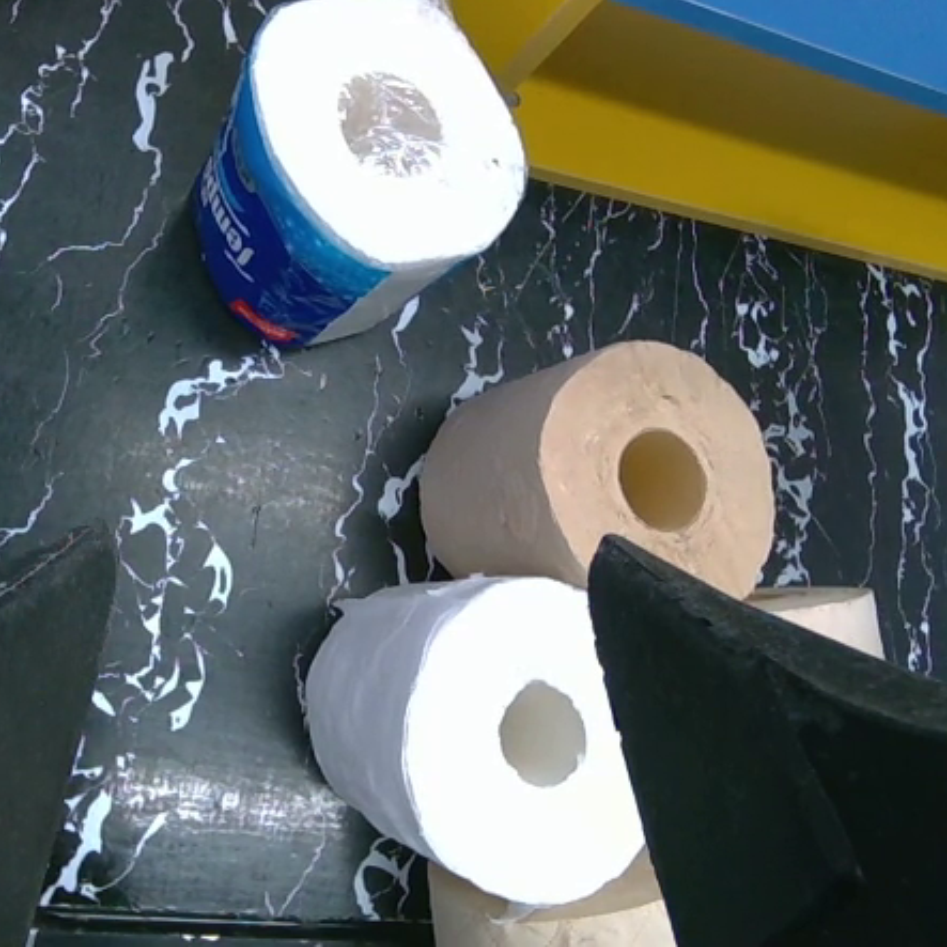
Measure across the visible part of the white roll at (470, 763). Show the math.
True size ≈ 10.8 cm
Opposite edges: (427, 583), (503, 899)
Apparent size = √((503 − 427)² + (899 − 583)²) = 325 px
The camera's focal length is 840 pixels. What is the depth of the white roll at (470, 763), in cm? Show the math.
Depth = focal length × true size ÷ apparent size = 840 × 10.8 ÷ 325 = 27.9 cm
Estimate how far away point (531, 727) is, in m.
0.31
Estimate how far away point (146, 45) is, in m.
0.39
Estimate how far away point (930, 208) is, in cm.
55.6
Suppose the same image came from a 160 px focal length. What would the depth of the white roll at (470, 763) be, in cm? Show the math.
Depth = focal length × true size ÷ apparent size = 160 × 10.8 ÷ 325 = 5.3 cm
